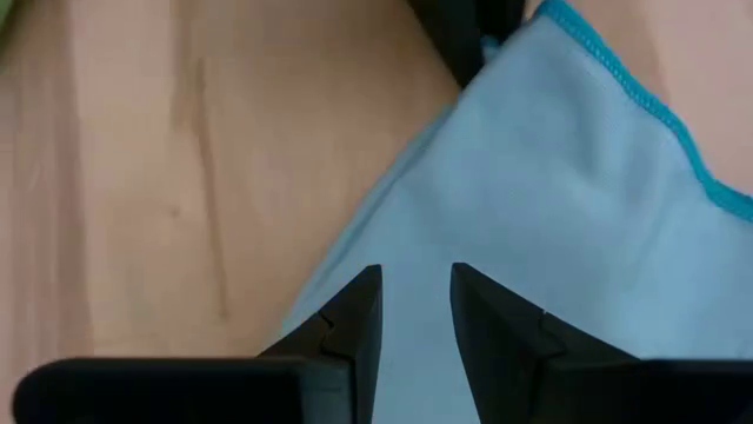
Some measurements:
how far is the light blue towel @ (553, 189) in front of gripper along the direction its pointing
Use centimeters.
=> Still 5 cm.
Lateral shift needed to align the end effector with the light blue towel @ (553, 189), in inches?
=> It's 2 in to the right.
